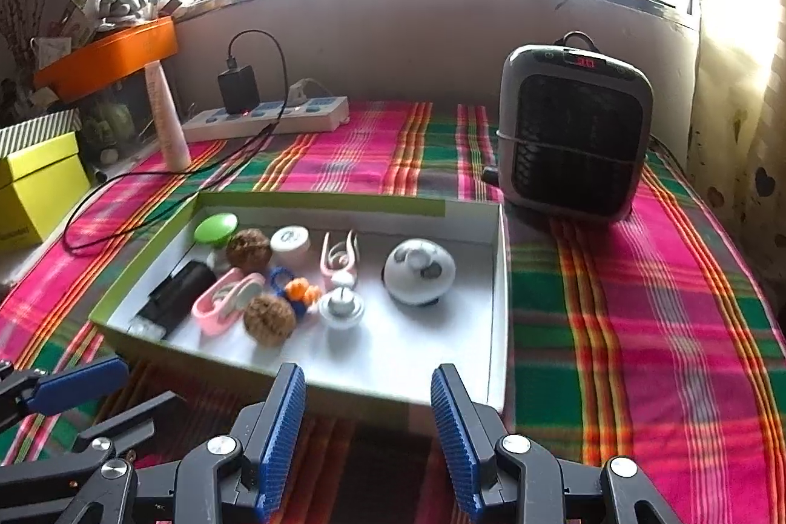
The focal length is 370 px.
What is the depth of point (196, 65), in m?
0.56
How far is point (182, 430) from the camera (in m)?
0.17
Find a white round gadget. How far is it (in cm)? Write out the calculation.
Location: (419, 268)
Opposite edges: (393, 297), (442, 247)
Size in the image = √((442 - 393)² + (297 - 247)²) = 70 px
Physical size ≈ 4.2 cm
Distance from the camera = focal length · physical size / size in the image = 370 · 4.2 / 70 = 22.2 cm
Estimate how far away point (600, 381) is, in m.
0.17
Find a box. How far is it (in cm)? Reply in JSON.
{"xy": [368, 372], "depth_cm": 19.1}
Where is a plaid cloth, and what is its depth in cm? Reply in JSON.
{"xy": [651, 350], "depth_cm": 17.3}
